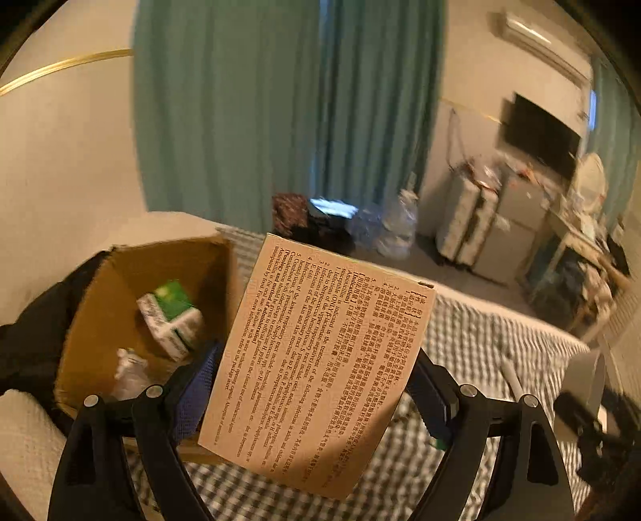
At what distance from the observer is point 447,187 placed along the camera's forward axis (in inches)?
63.43

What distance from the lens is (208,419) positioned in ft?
0.277

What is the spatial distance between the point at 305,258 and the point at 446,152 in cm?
192.9

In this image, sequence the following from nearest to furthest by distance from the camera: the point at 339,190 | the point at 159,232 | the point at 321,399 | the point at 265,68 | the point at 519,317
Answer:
the point at 321,399 → the point at 519,317 → the point at 159,232 → the point at 265,68 → the point at 339,190

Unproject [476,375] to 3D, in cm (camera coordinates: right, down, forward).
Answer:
(28.4, 17.5, 32.8)

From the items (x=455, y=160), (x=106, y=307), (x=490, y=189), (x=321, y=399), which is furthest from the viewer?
(x=455, y=160)

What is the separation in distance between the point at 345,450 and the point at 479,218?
166.6 centimetres

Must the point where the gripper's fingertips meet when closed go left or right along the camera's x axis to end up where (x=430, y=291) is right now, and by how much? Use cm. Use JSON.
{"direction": "right", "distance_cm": 4.8}

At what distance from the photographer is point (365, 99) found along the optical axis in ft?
4.989

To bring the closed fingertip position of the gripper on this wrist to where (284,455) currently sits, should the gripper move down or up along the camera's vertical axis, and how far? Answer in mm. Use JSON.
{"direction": "down", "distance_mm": 38}

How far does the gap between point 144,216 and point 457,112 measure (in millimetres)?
1966

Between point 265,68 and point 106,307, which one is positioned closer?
point 106,307

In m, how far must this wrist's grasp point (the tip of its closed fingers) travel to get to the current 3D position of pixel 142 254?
0.325

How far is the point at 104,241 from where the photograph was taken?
516mm

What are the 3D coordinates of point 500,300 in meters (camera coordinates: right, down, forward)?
(1.341, 0.188, 1.358)

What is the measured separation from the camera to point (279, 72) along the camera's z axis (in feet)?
3.472

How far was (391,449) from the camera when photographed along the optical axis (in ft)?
0.827

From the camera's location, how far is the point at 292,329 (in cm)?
9.4

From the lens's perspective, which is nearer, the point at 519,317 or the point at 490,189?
the point at 519,317

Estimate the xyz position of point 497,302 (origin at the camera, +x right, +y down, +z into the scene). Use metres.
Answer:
(1.294, 0.199, 1.345)

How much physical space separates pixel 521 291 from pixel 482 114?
4.562 ft

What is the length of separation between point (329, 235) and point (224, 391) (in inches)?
62.49

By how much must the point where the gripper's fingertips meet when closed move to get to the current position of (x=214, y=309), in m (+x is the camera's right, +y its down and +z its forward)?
(-0.169, 0.028, 0.278)

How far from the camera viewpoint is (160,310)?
1.012 ft

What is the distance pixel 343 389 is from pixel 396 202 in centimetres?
153.2

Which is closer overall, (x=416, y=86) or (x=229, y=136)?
(x=229, y=136)

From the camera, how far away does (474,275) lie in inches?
60.74
